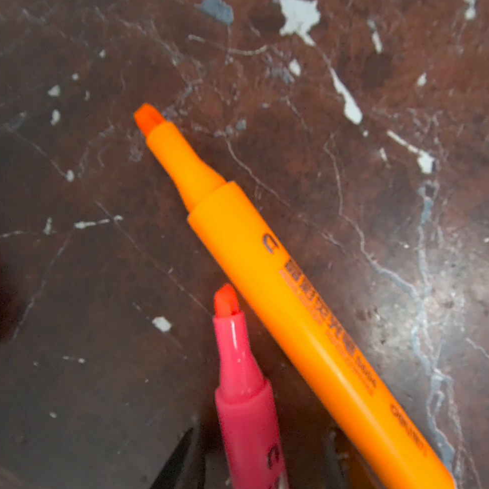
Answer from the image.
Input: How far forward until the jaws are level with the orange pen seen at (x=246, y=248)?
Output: 0.9 centimetres.
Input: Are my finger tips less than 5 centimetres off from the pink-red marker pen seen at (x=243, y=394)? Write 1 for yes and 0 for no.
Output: 1
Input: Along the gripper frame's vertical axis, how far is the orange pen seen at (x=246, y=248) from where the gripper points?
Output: Up by 5.4 centimetres.
